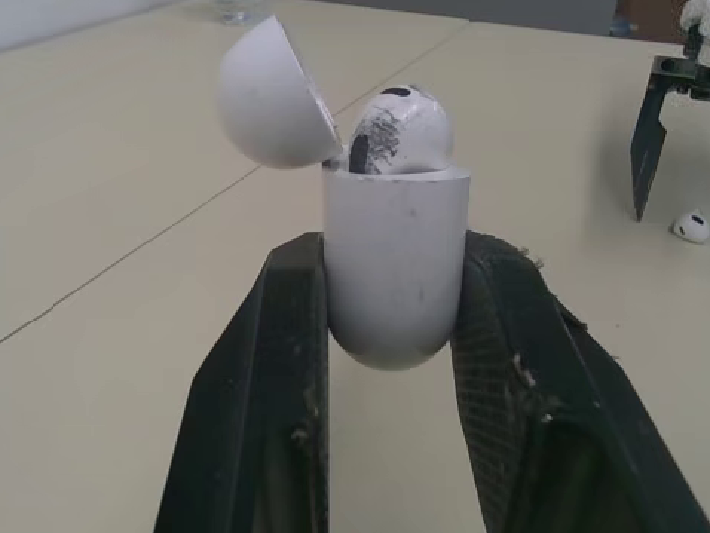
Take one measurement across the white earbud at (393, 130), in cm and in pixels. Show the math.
Physical size ≈ 1.3 cm
Edges: (355, 130), (450, 130)
Size in the image = 450 − 355 = 95 px
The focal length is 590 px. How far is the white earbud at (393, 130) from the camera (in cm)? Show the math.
Depth = focal length × physical size ÷ size in the image = 590 × 1.3 ÷ 95 = 8.1 cm
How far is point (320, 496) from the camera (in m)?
0.062
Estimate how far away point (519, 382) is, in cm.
6.2
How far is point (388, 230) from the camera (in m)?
0.073
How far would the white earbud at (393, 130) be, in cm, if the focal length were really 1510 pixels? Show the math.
Depth = focal length × physical size ÷ size in the image = 1510 × 1.3 ÷ 95 = 20.7 cm
